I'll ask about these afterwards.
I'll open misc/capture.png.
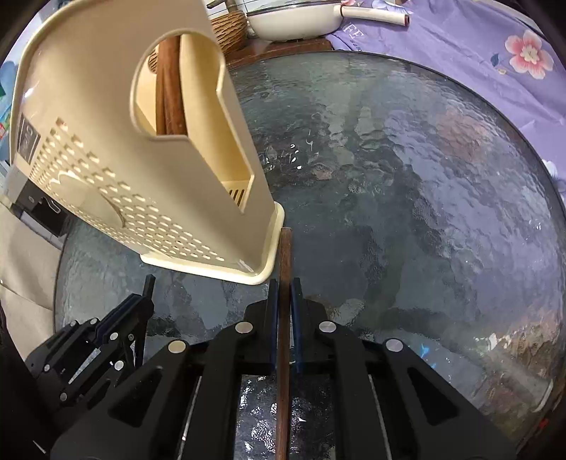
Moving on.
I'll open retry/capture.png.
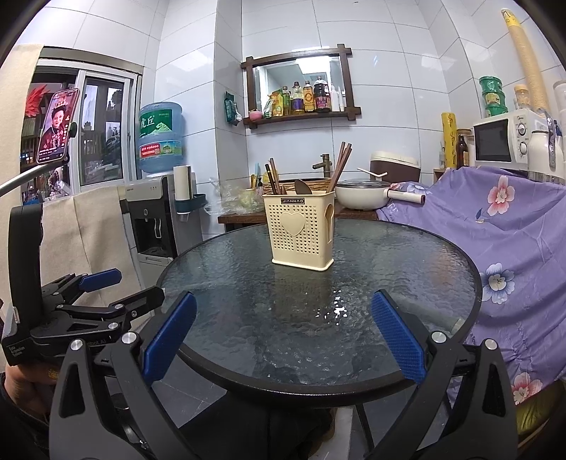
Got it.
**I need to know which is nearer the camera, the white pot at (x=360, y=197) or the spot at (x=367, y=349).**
spot at (x=367, y=349)

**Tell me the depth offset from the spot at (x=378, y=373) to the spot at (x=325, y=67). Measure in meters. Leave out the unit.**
0.997

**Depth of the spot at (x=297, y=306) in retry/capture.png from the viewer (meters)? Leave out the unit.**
0.333

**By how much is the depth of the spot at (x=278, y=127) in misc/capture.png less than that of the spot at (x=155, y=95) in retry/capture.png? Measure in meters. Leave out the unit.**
0.873

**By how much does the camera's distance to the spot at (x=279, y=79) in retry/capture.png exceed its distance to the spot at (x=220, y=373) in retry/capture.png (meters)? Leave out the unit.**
1.083

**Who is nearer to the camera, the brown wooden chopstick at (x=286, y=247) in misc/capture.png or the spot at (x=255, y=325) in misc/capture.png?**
spot at (x=255, y=325) in misc/capture.png

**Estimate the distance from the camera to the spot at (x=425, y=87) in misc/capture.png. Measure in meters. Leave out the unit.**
0.217

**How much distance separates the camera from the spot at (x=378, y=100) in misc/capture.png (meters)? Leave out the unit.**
0.216

